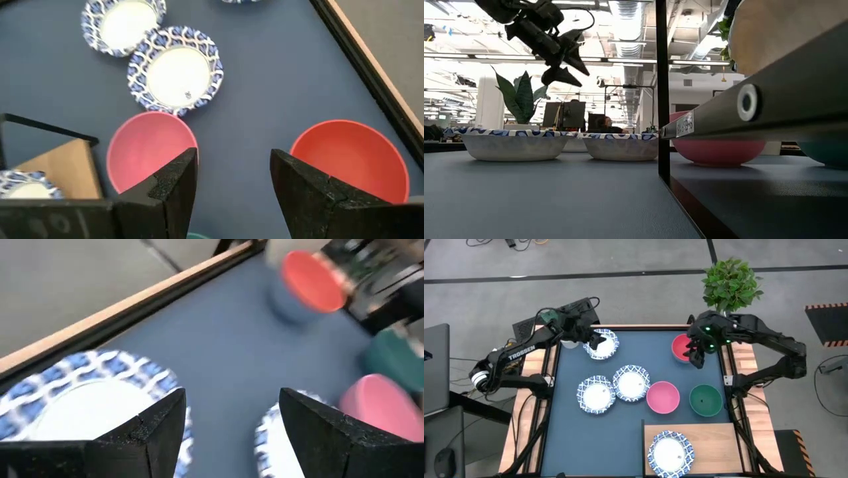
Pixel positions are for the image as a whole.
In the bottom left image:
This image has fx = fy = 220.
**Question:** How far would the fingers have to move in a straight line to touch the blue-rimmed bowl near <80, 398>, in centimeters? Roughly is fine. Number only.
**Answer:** 21

